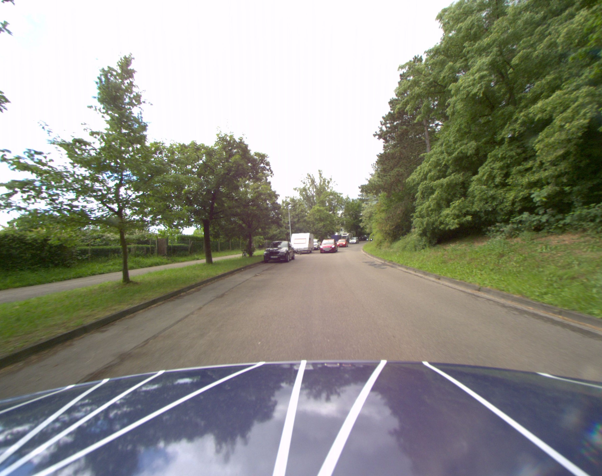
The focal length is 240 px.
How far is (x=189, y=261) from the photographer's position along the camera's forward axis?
23.1 meters

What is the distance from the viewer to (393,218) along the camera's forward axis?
18339mm

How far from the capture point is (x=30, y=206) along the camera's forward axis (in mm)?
6073

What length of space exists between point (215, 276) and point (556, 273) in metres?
11.6

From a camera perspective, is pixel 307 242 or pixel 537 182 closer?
pixel 537 182

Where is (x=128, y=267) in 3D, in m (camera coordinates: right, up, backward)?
(-11.94, -2.06, -16.51)

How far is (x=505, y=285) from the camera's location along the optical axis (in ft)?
21.0

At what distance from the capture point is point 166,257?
850 inches

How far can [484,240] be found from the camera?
1168cm

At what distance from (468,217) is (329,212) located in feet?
179

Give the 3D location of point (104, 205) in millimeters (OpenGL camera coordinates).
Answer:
(-6249, 1030, -7627)

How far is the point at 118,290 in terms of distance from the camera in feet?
26.1

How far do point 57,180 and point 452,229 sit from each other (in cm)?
1422

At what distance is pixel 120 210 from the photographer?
811 centimetres

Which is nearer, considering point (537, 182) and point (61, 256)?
point (537, 182)

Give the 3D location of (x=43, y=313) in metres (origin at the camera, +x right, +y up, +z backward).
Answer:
(-6.09, -1.79, -5.65)

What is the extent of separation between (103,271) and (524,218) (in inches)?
871

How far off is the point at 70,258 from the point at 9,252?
8.86ft

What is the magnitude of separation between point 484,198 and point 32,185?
51.7 feet

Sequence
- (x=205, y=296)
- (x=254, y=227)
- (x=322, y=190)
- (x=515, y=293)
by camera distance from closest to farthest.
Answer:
(x=515, y=293) < (x=205, y=296) < (x=254, y=227) < (x=322, y=190)

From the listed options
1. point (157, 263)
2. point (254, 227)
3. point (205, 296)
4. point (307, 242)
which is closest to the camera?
point (205, 296)

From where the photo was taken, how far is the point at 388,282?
10.1 meters

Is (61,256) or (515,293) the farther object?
(61,256)
